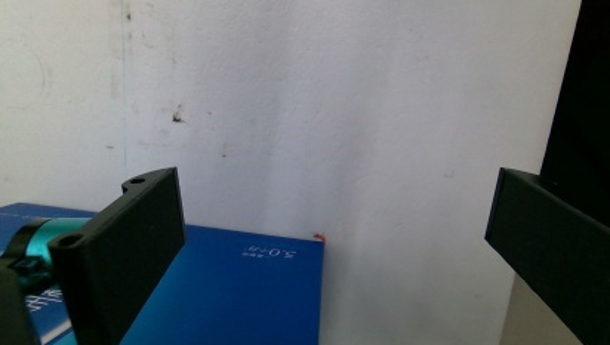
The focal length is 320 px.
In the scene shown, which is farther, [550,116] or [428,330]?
[428,330]

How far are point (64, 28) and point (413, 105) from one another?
0.252 meters

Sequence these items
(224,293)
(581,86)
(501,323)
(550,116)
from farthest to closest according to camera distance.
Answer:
1. (581,86)
2. (501,323)
3. (550,116)
4. (224,293)

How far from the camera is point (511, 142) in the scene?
0.719 feet

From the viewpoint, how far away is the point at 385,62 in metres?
0.215

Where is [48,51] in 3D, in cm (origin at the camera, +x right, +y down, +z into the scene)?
(-18.5, -8.8, 23.1)

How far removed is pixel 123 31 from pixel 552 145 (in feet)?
1.263

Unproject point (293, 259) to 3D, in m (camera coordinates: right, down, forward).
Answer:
(-0.007, 0.057, 0.208)

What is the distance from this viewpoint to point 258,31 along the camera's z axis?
0.714ft

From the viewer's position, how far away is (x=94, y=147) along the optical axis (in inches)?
9.53

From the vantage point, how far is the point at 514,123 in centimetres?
21.7

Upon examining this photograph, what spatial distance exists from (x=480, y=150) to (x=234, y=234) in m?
0.185

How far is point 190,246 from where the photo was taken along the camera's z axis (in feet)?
0.703

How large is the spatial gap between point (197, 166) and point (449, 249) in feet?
0.644

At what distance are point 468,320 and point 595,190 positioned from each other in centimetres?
18.9

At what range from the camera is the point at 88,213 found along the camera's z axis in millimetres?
247

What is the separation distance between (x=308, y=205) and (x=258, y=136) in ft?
0.202

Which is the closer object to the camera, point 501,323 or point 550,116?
point 550,116

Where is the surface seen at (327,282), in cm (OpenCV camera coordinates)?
(1.8, 8.5, 24.9)

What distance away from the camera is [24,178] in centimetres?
25.1

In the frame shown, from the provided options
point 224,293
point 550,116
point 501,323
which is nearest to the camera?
point 224,293

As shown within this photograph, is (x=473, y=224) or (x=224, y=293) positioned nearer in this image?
(x=224, y=293)

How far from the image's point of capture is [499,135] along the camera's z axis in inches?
8.61
